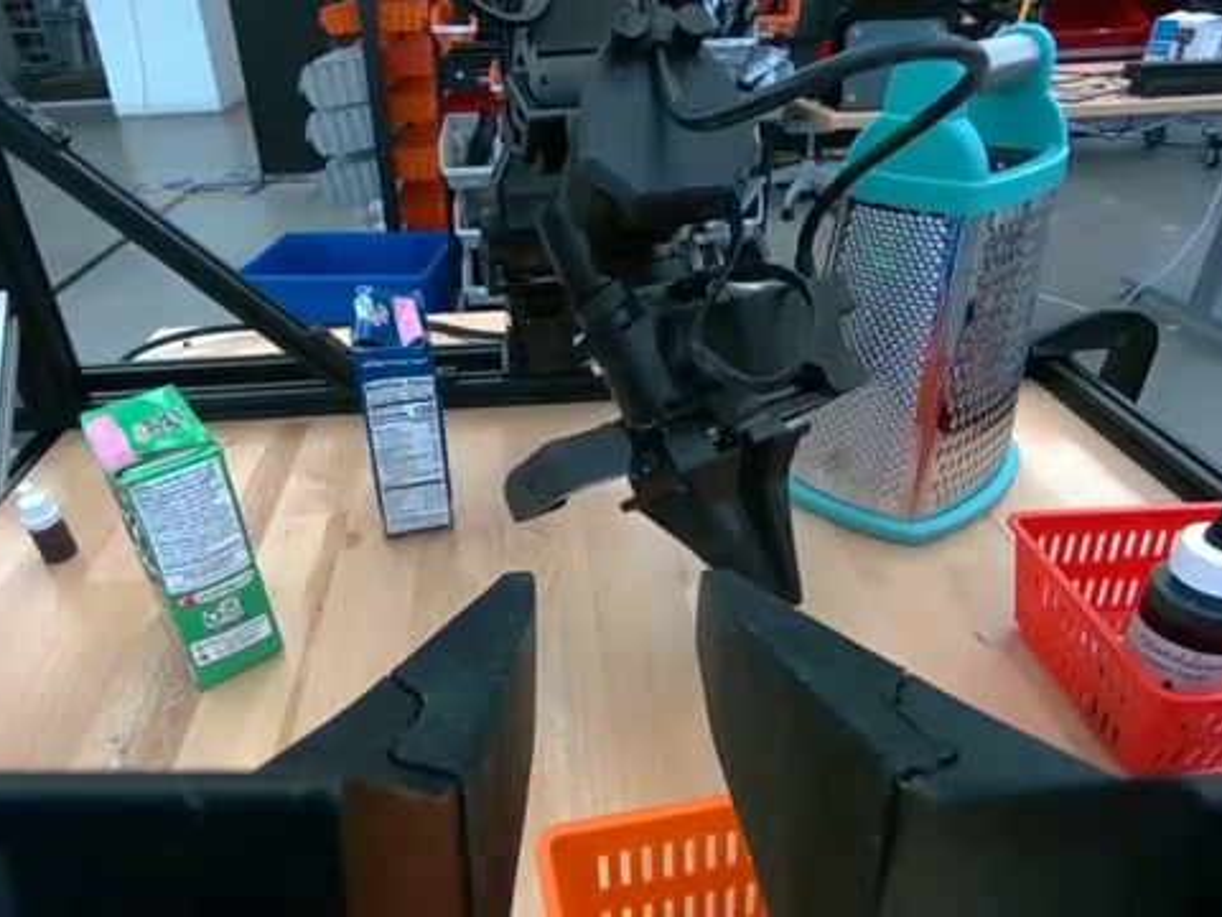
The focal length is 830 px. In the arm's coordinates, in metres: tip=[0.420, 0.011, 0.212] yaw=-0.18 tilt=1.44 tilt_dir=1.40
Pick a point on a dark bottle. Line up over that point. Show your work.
Dark bottle: pixel (1207, 612)
Going straight down, the gripper lands: below the image
Offset right in the image ≈ 0.221 m
Offset up in the image ≈ 0.144 m
Image right, in the arm's axes = (cos(yaw), sin(yaw)) = (cos(-0.18), sin(-0.18)) = (0.984, -0.179)
Image up, in the arm's axes = (-sin(yaw), cos(yaw)) = (0.179, 0.984)
Move = offset right × image right + offset up × image up = 0.221 × (0.984, -0.179) + 0.144 × (0.179, 0.984) = (0.243, 0.102) m
Target = tip + move = (0.420, 0.011) + (0.243, 0.102) = (0.663, 0.113) m
Length of the move = √(0.243² + 0.102²) = 0.264 m
Lined up to begin with (within 0.02 m)? 0.264 ≥ 0.02, so no
